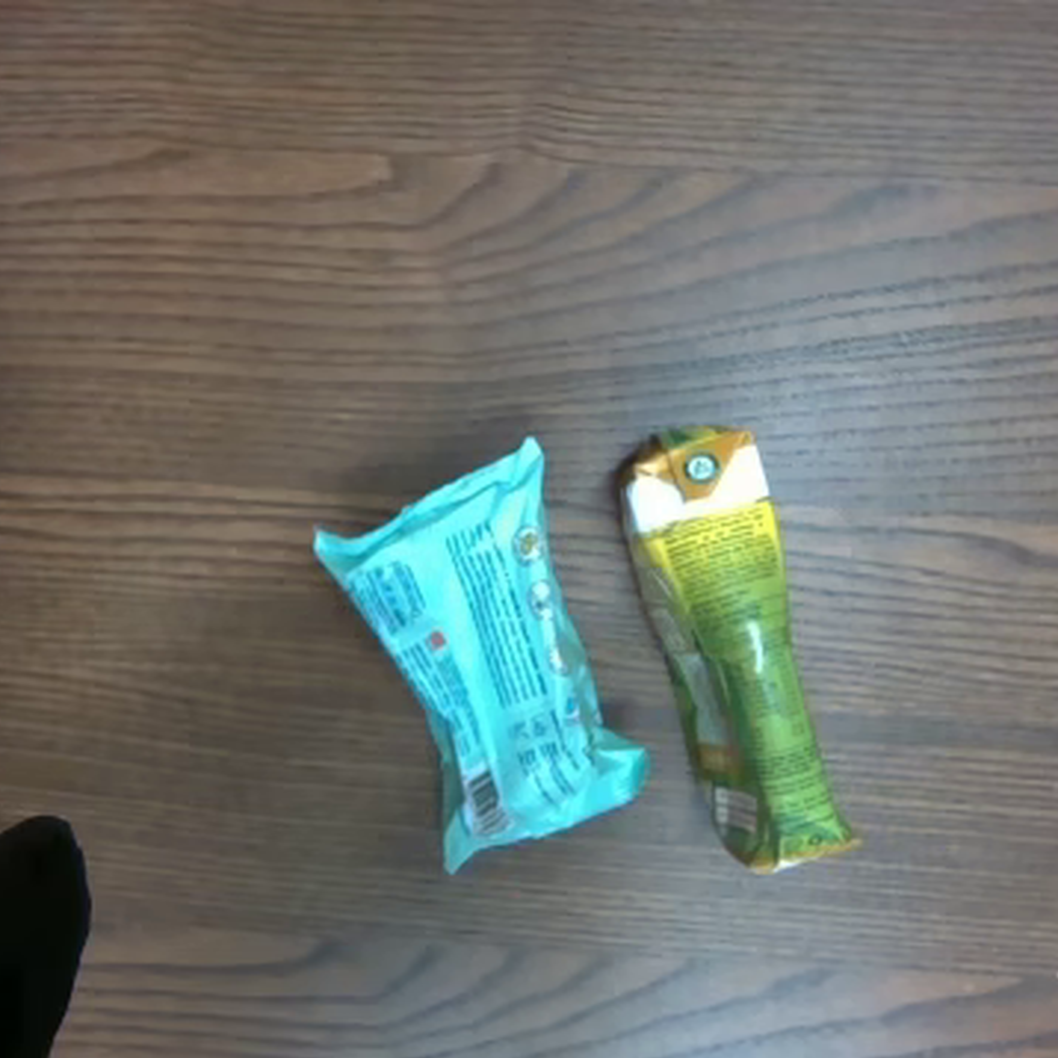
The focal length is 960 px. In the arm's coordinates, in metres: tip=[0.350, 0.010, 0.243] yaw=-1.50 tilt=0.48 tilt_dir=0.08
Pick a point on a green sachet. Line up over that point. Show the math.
Green sachet: at (731, 642)
Where the gripper would land: (573, 653)
Gap right in the picture ~ 0.048 m
Gap up in the picture ~ 0.007 m
Picture right, in the arm's axes = (cos(yaw), sin(yaw)) = (cos(-1.50), sin(-1.50)) = (0.071, -0.997)
Picture up, in the arm's axes = (-sin(yaw), cos(yaw)) = (0.997, 0.071)
Move = gap right * picture right + gap up * picture up = 0.048 * (0.071, -0.997) + 0.007 * (0.997, 0.071) = (0.010, -0.047) m
Goal = tip + move = (0.350, 0.010) + (0.010, -0.047) = (0.360, -0.037) m
Length of the move = sqrt(0.010**2 + (-0.047)**2) = 0.048 m
Lined up before moving (within 0.02 m)? 0.048 >= 0.02, so no
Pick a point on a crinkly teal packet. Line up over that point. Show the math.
Crinkly teal packet: at (483, 657)
Where the gripper would land: (573, 653)
Gap right in the picture ~ -0.029 m
Gap up in the picture ~ -0.002 m
Picture right, in the arm's axes = (cos(yaw), sin(yaw)) = (cos(-1.50), sin(-1.50)) = (0.071, -0.997)
Picture up, in the arm's axes = (-sin(yaw), cos(yaw)) = (0.997, 0.071)
Move = gap right * picture right + gap up * picture up = -0.029 * (0.071, -0.997) + (-0.002) * (0.997, 0.071) = (-0.004, 0.029) m
Goal = tip + move = (0.350, 0.010) + (-0.004, 0.029) = (0.346, 0.039) m
Length of the move = sqrt((-0.004)**2 + 0.029**2) = 0.029 m
Lined up before moving (within 0.02 m)? 0.029 >= 0.02, so no
